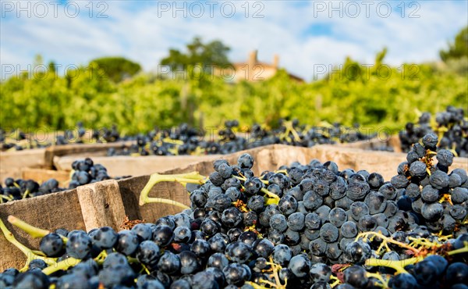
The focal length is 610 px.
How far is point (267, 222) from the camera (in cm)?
82.1
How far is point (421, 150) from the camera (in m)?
0.83
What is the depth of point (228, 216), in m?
0.81
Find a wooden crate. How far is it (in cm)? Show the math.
Location: (133, 162)
Edge pixels: (54, 164), (221, 156)
Size in pixels = √((221 - 54)² + (164 - 156)²) = 167 px
True size ≈ 33.0 cm
Distance from the camera = focal length × true size / size in pixels = 610 × 33.0 / 167 = 120.5 cm
